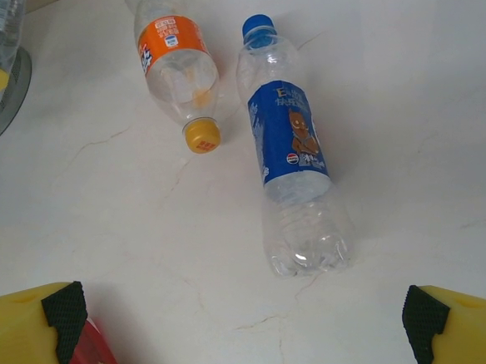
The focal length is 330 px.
### From the camera's perspective, is 'to the left of the orange-label bottle at (171, 33)' a wrong description of where the blue-labelled bottle at (306, 223) is?
Yes.

### Suppose a toss meant for the orange-label bottle at (171, 33) hit the blue-labelled bottle at (306, 223) instead. Did it go wide to the left or right of the target, as seen by the camera?
Right.

### Would a depth camera at this viewpoint give the orange-label bottle at (171, 33) a greater depth reading than the blue-labelled bottle at (306, 223)?
Yes.

